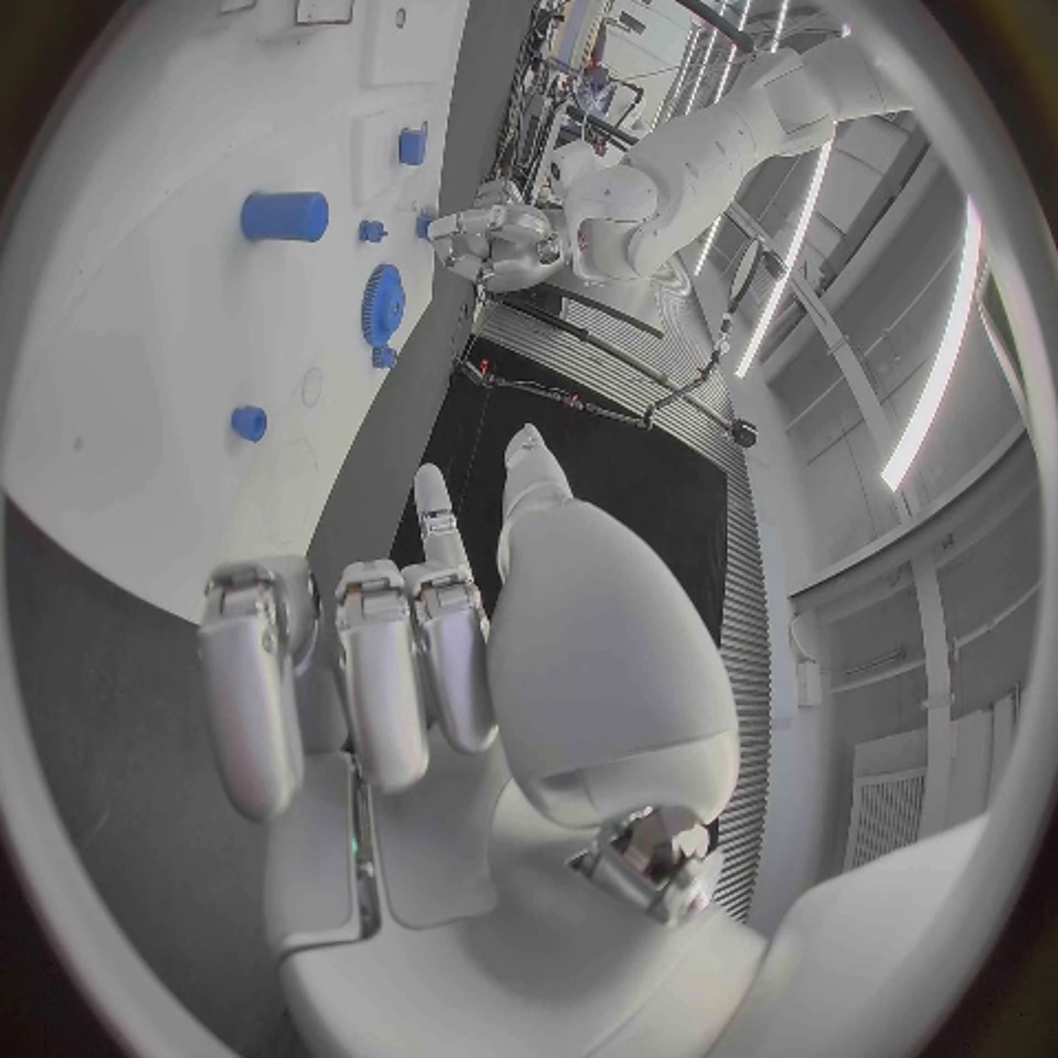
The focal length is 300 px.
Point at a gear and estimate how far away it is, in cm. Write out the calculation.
Location: (386, 300)
Opposite edges: (383, 265), (383, 369)
Apparent size = 369 - 265 = 104 px
Physical size ~ 8.2 cm
Depth = focal length * physical size / apparent size = 300 * 8.2 / 104 = 23.7 cm
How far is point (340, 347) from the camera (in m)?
0.20
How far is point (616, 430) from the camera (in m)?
1.01
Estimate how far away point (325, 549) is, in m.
0.28
